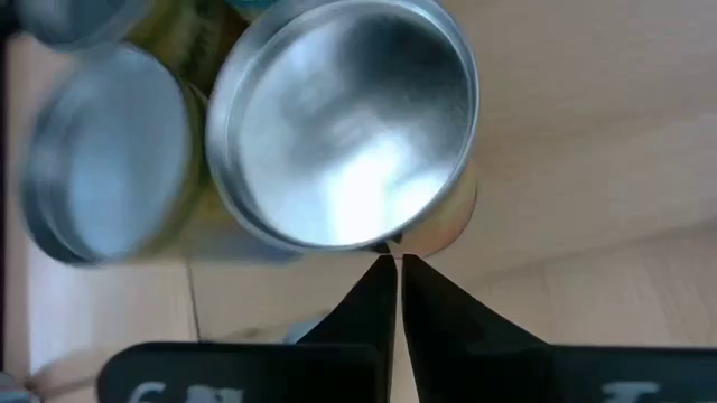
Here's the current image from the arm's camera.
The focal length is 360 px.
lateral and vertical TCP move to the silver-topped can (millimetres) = 16 left, then 42 up
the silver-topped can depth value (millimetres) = 95
